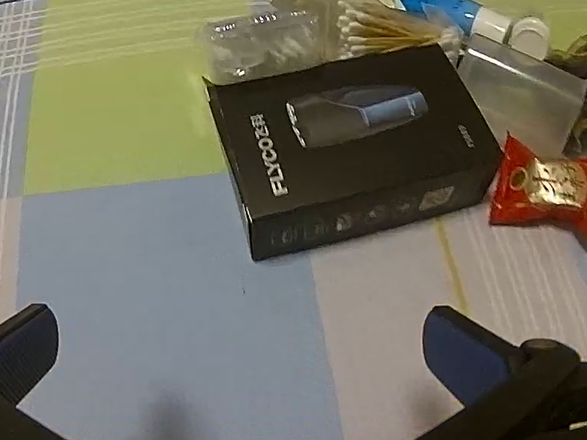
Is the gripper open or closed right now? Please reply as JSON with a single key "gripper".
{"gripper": "open"}

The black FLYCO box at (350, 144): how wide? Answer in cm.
approximately 8.8 cm

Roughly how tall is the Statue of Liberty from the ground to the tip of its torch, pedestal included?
It is about 93 metres tall, including the pedestal.

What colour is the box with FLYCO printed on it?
The FLYCO box is black.

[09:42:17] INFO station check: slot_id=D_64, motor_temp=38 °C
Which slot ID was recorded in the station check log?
The recorded slot ID was D_64.

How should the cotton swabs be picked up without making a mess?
Grip the bundle gently and keep it level so the swabs don't bend or scatter.

